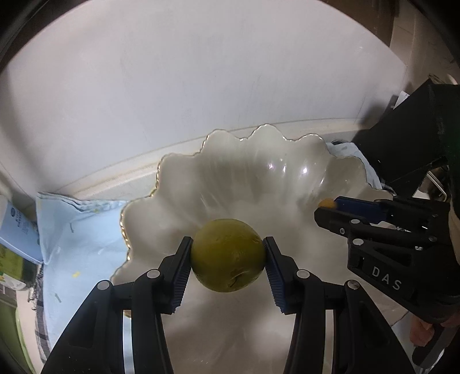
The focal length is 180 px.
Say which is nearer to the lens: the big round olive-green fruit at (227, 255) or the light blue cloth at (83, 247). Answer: big round olive-green fruit
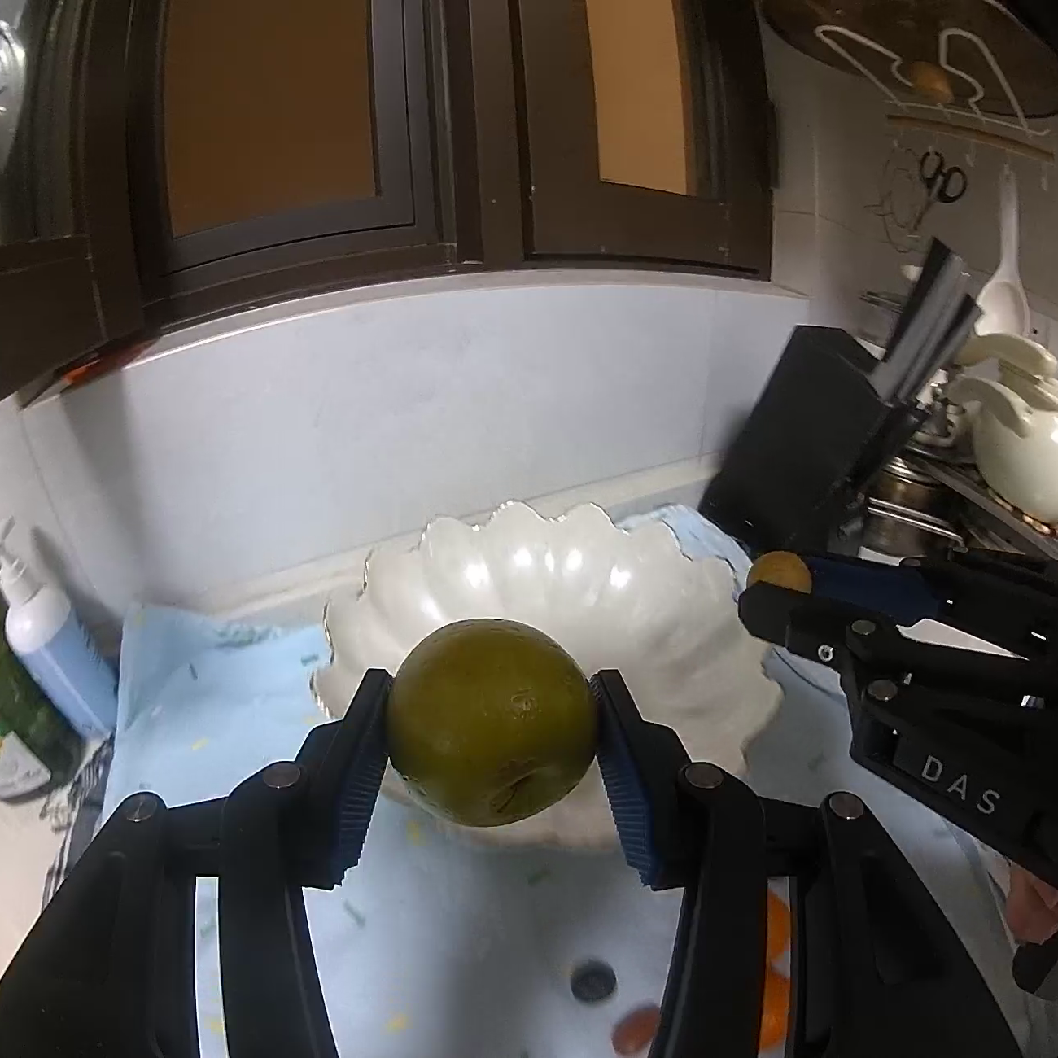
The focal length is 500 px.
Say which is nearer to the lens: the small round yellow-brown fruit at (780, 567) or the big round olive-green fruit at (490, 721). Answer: big round olive-green fruit
